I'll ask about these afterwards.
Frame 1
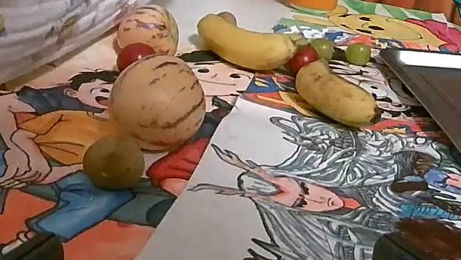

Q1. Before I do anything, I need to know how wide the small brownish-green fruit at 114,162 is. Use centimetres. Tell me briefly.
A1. Roughly 2.8 centimeters.

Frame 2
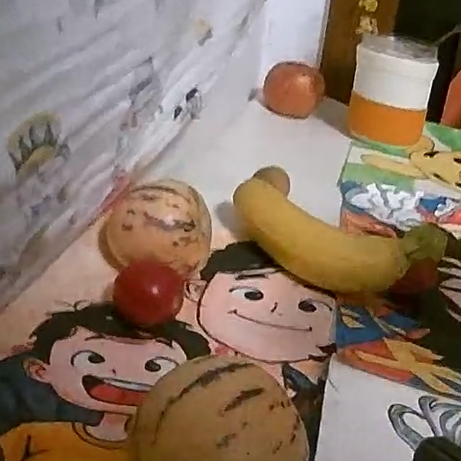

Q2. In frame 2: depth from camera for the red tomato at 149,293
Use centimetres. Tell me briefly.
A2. That's 27.2 centimeters.

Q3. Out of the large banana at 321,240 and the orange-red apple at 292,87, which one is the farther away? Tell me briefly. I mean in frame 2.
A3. Looks like the orange-red apple.

